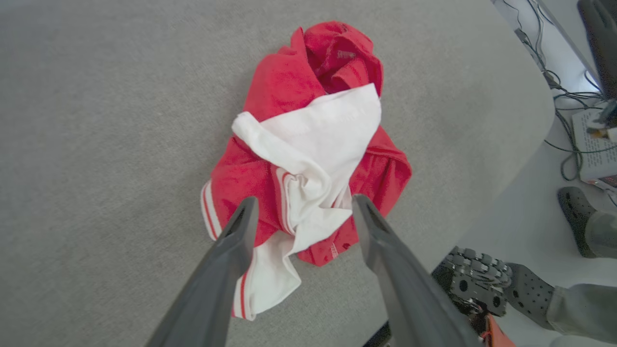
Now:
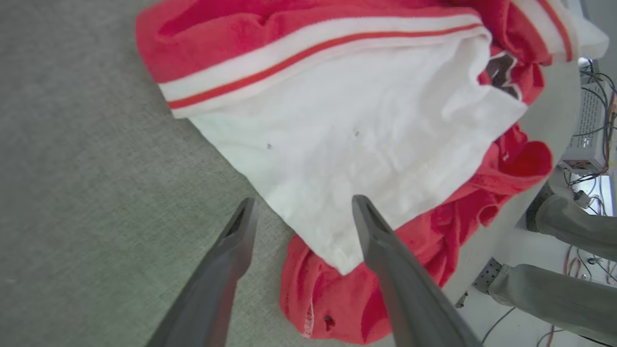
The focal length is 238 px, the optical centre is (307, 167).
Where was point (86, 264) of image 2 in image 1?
[164, 125]
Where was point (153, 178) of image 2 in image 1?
[198, 86]
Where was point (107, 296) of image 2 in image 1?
[174, 143]
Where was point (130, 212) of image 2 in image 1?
[187, 101]
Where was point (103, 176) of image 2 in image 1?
[174, 84]
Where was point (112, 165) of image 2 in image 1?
[179, 80]
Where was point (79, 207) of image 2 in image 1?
[162, 98]
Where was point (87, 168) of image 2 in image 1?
[167, 81]
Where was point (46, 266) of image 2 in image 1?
[144, 125]
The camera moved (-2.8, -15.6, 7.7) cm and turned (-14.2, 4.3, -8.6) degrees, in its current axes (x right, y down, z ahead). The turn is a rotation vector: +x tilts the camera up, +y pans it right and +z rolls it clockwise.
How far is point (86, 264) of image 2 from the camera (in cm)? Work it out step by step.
Match in image 1: (164, 125)
Lens distortion: too large to triangulate
Depth ≈ 11.0 cm
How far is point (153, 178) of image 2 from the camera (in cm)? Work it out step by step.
Match in image 1: (198, 86)
Lens distortion: small
Without the rotation = (198, 86) rotated by (14.2, -4.3, 8.6) degrees = (179, -13)
Disparity in y = -13 − 178 = -191 px
Pixels from centre = -13 − 167 = -180 px
Depth = (focal length × move down − pixels from centre × move ahead) / disparity = (238 × (-15.6) − (-180) × 7.7) / (-191) = (-3712.8 − (-1386)) / (-191) = -2326.8 / (-191) = 12.2 cm
